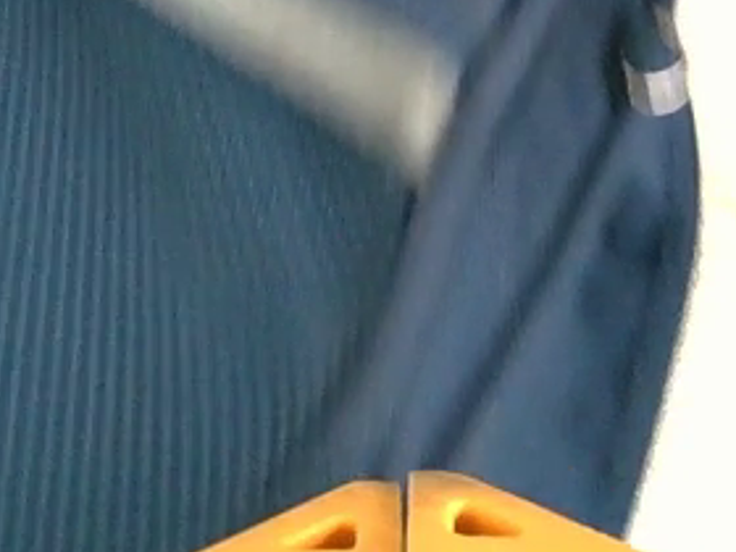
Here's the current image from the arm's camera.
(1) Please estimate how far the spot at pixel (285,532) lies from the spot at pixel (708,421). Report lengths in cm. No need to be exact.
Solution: 22
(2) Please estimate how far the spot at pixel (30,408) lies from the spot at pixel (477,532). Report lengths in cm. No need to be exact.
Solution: 8
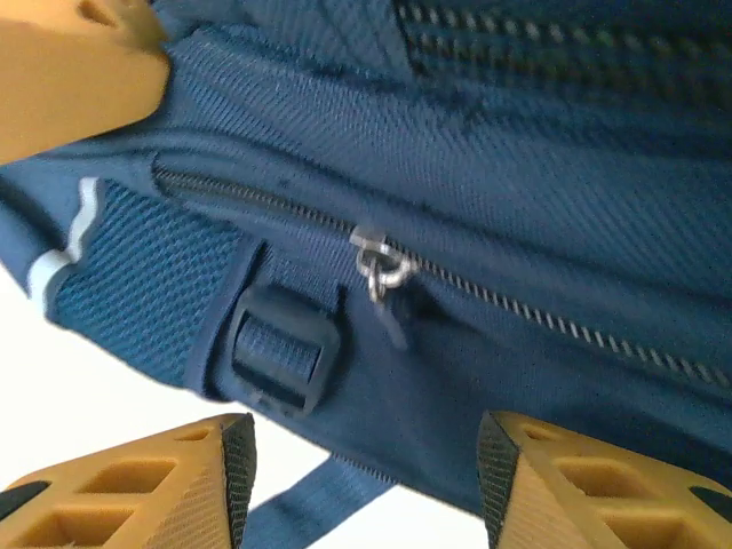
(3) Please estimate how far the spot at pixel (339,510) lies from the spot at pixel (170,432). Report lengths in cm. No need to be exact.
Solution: 12
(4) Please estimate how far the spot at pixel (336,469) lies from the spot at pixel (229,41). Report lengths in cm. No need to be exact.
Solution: 16
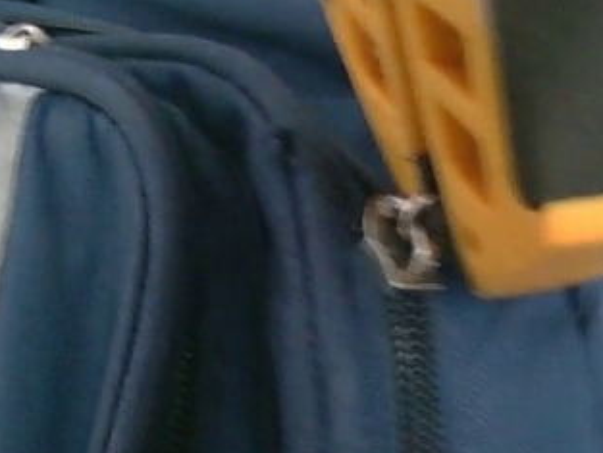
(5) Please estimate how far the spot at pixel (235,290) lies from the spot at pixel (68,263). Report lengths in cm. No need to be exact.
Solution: 3
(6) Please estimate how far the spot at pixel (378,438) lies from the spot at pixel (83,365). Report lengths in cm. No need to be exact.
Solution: 5
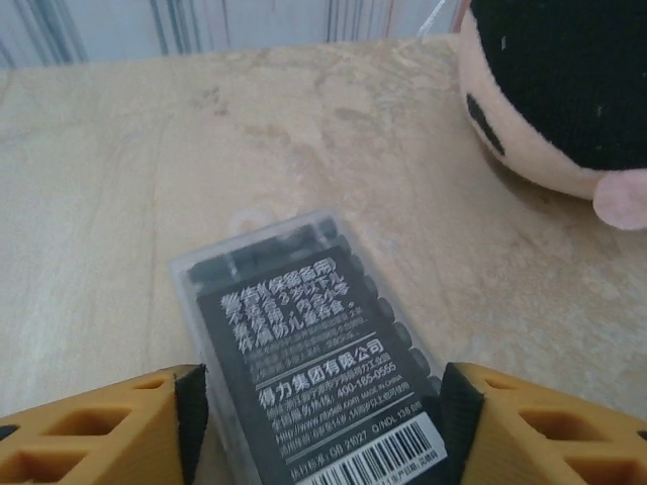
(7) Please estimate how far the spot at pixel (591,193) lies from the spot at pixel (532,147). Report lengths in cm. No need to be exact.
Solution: 2
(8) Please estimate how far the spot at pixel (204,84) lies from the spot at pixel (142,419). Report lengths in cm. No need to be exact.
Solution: 17
